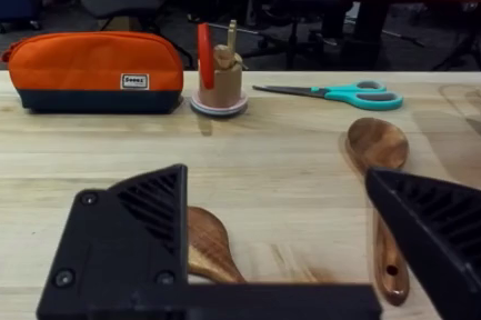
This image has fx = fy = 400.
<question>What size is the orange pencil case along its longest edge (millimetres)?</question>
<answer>Roughly 232 mm at its longest.</answer>
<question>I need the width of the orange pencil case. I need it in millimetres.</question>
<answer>roughly 107 mm</answer>
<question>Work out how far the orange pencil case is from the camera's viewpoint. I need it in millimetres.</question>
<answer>It's 539 mm away.</answer>
